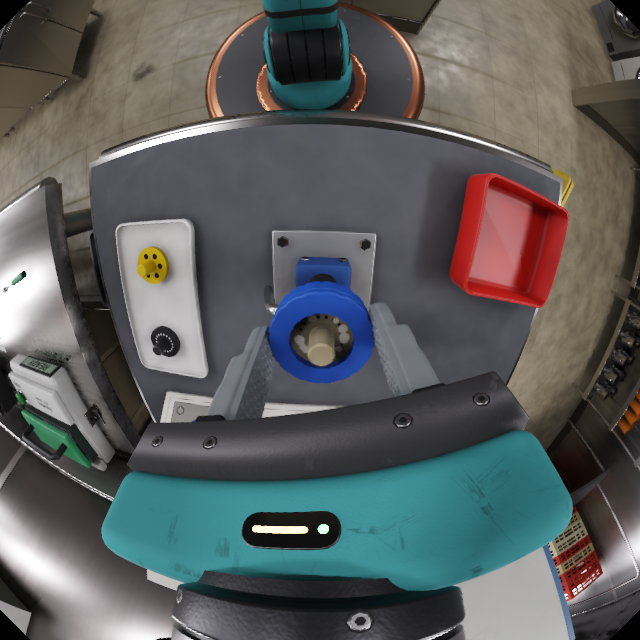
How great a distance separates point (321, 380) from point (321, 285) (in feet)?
0.188

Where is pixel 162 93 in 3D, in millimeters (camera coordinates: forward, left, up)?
(721, 735, 1057)

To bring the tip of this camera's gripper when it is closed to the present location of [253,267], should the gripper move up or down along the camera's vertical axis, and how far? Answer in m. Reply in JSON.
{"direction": "up", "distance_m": 0.059}

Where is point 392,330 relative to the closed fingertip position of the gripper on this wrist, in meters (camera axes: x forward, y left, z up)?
(-0.039, -0.032, 0.001)

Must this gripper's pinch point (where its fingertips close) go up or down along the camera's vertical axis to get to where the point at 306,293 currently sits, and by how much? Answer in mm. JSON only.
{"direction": "up", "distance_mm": 19}

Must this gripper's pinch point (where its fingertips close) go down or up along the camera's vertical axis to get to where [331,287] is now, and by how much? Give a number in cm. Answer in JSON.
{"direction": "up", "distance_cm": 2.3}

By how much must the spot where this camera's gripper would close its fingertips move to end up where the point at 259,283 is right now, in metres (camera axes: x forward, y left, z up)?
(0.111, 0.064, 0.044)

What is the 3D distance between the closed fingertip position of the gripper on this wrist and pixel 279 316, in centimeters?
2.9

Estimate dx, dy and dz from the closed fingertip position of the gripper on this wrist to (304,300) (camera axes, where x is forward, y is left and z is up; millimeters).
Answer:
(-21, 8, 16)

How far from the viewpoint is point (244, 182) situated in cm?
21.7

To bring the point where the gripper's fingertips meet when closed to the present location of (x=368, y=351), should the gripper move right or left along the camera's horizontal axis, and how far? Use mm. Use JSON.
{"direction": "right", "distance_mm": 27}

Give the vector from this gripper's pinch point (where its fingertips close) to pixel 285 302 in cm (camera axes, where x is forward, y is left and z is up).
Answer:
(-1.5, 1.9, 1.5)

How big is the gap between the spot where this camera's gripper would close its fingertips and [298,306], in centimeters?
2.6

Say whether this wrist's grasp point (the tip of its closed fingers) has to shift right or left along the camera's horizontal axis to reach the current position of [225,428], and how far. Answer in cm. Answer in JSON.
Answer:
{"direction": "left", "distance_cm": 2.7}

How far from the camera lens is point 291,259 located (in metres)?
0.246

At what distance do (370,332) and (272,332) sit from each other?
0.053 metres

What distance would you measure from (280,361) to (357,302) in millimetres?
56

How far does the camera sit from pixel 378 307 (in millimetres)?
137

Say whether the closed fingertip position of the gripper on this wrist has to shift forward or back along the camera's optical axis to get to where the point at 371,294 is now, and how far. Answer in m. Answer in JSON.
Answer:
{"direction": "forward", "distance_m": 0.115}

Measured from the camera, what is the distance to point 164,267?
244 mm
